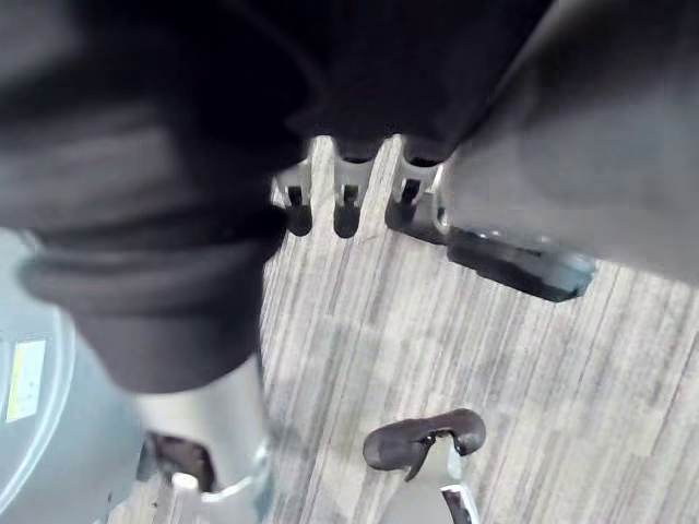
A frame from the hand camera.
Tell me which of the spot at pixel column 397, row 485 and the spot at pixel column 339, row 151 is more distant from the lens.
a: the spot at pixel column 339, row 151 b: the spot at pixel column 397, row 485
b
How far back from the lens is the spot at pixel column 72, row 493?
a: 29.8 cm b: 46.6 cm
b
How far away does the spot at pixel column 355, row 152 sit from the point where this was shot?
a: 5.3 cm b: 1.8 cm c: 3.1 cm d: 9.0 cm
d
